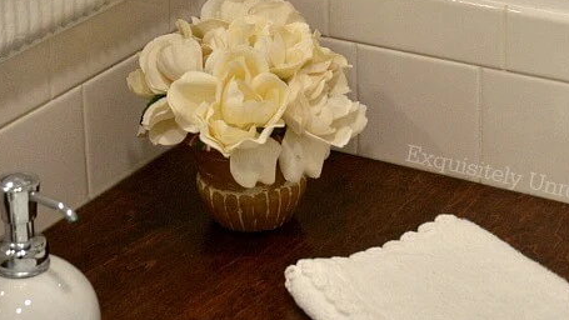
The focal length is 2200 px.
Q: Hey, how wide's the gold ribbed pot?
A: 0.08 m
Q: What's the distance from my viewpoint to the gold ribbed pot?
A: 1.73 m
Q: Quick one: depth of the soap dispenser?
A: 1.53 m
